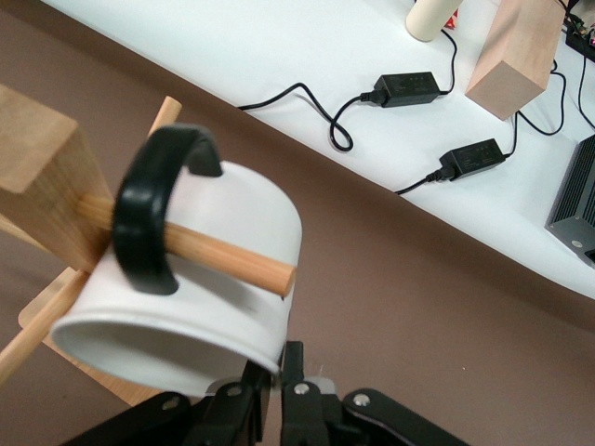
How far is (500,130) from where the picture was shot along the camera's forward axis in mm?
666

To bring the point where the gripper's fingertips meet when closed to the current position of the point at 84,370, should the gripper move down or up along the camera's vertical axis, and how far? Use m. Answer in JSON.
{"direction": "down", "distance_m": 0.080}

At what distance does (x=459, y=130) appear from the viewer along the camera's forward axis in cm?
63.5

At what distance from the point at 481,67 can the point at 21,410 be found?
83.0 cm

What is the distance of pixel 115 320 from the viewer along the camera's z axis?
10.8 cm

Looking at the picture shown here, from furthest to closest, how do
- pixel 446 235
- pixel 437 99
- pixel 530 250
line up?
pixel 437 99
pixel 530 250
pixel 446 235

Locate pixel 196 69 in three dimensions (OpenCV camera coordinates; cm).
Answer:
(-15.0, -22.8, 51.7)

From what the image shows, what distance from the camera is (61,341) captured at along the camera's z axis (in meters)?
0.130

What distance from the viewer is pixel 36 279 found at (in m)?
0.372

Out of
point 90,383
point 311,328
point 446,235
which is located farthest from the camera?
point 446,235

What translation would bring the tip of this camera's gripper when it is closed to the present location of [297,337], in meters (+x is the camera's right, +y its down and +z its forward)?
(0.007, 0.071, 0.269)

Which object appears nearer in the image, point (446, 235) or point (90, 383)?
point (90, 383)

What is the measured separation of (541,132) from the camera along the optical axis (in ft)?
2.293

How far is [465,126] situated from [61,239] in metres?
0.668

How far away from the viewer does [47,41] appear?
46.1 cm

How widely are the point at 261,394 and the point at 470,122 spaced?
2.169 ft

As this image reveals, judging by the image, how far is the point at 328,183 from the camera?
0.515m

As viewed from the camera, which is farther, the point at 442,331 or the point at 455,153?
the point at 455,153

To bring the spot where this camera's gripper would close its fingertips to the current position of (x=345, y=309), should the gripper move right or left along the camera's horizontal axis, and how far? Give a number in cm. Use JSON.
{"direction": "right", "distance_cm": 6.8}

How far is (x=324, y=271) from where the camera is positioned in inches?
18.52

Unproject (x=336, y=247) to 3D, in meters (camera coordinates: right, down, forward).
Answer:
(0.048, 0.028, 0.487)

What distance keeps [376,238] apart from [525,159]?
0.373 m

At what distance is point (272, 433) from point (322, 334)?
4.78 inches

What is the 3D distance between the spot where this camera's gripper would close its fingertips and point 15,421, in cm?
32.5

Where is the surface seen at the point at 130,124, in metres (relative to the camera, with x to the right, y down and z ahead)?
(-0.217, -0.132, 0.458)

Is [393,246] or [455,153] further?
[455,153]

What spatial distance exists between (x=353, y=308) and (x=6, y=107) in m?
0.423
